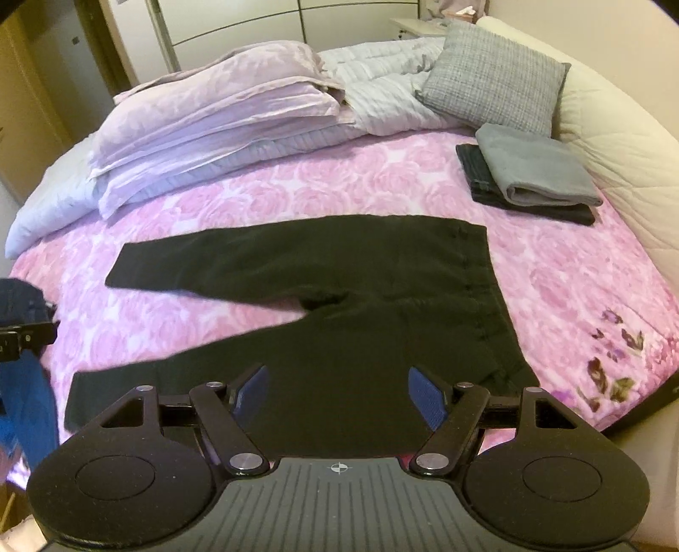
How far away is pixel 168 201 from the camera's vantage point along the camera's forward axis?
78.3 cm

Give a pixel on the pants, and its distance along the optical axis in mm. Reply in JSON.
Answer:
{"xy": [340, 272], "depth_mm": 566}

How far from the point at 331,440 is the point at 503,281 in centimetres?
41.3

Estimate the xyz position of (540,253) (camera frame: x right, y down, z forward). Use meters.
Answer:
(0.420, -0.085, 0.566)

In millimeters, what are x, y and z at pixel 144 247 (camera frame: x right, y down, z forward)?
(-499, -119, 693)

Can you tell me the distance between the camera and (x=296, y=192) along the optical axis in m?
0.734

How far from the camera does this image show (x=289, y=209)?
2.318 ft

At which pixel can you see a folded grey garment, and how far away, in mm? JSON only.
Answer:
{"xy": [535, 174], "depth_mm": 580}

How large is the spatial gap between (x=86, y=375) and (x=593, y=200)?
3.967ft

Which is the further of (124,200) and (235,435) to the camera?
(124,200)

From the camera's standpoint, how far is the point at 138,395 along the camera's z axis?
0.076m

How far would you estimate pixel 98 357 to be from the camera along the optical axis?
53.1 cm

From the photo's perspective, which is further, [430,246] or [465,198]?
[465,198]

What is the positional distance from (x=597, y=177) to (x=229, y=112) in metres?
1.023

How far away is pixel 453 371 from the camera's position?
43.4 centimetres

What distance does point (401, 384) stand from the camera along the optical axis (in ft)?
1.407

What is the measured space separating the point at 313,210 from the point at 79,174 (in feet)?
2.824

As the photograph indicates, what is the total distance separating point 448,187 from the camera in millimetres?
693
